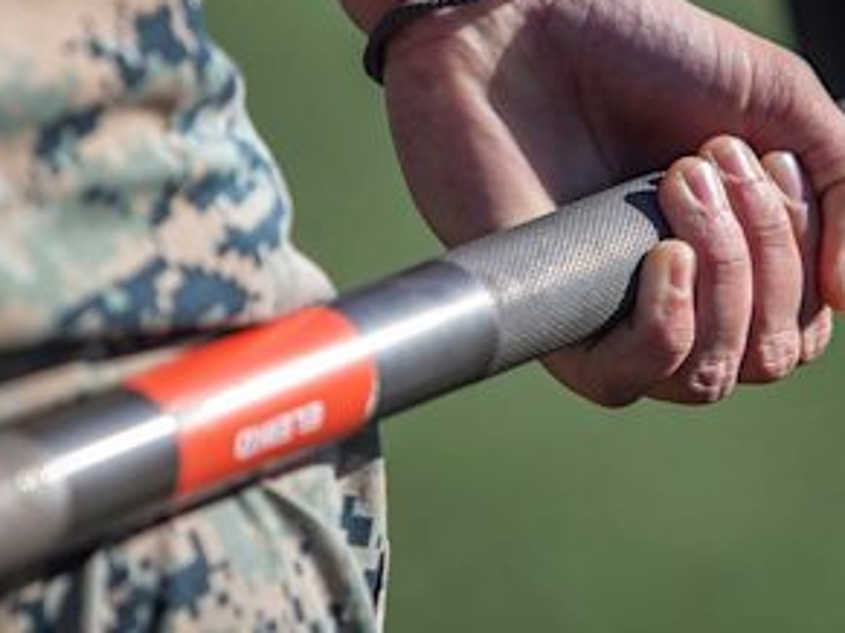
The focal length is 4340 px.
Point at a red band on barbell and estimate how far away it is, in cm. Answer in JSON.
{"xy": [262, 396], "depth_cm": 95.7}
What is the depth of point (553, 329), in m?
1.037
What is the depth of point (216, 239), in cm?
96.3
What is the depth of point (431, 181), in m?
1.094
